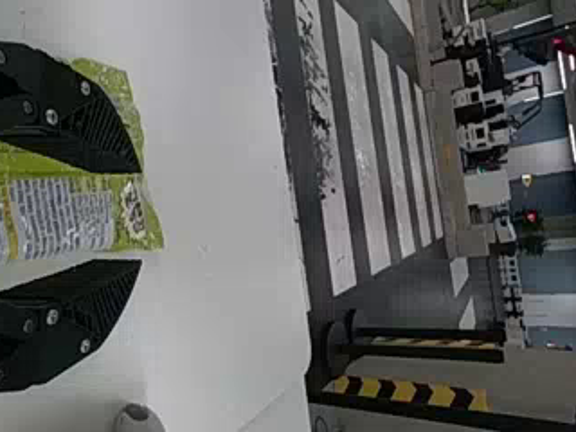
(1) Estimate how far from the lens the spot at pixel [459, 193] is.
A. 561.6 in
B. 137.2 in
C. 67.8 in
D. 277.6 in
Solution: D.
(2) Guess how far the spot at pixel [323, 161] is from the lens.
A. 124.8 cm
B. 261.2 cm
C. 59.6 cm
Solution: B.
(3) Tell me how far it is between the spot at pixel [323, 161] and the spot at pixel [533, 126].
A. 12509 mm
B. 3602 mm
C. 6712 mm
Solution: A.
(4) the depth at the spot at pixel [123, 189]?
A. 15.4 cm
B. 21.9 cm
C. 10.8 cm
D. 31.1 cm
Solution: D.
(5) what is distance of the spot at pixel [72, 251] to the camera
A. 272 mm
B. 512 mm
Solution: A.
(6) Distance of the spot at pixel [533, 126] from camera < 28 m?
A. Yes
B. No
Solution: A.
